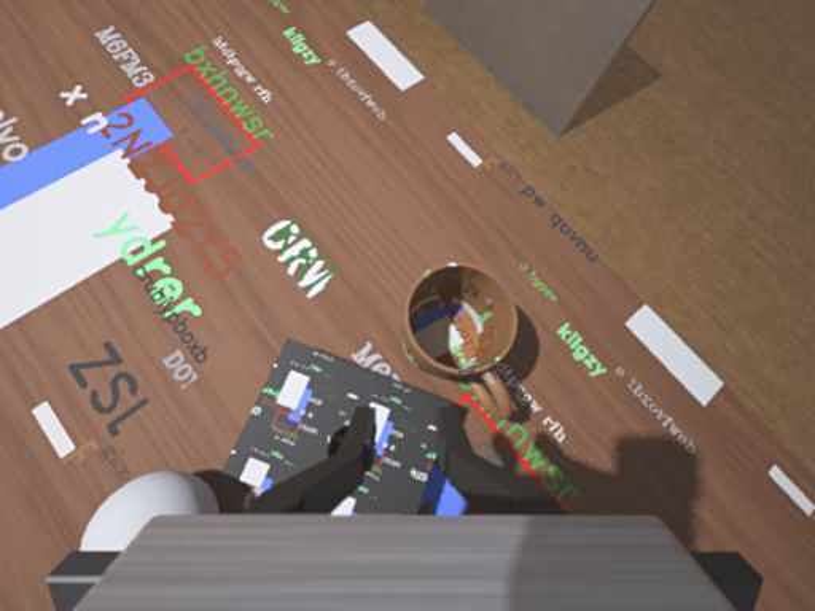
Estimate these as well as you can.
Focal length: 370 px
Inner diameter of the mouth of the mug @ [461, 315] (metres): 0.068
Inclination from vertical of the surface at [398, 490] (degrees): 90
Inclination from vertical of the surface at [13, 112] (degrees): 90
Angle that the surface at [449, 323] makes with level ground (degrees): 0
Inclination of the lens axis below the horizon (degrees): 73
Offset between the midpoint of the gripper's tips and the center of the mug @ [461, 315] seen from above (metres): 0.075
